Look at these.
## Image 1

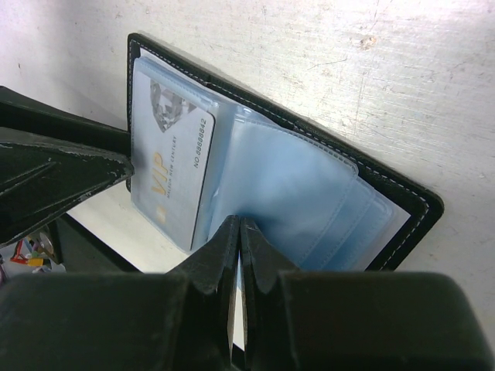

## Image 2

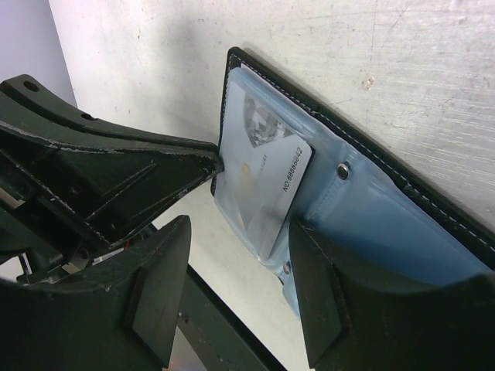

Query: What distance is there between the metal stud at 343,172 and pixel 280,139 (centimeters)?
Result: 3.2 centimetres
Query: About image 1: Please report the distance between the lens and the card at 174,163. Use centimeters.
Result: 15.4 centimetres
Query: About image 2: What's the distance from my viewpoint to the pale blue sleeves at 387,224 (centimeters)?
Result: 10.5 centimetres
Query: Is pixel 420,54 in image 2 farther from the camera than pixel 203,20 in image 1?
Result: no
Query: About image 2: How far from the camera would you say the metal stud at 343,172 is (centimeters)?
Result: 11.4 centimetres
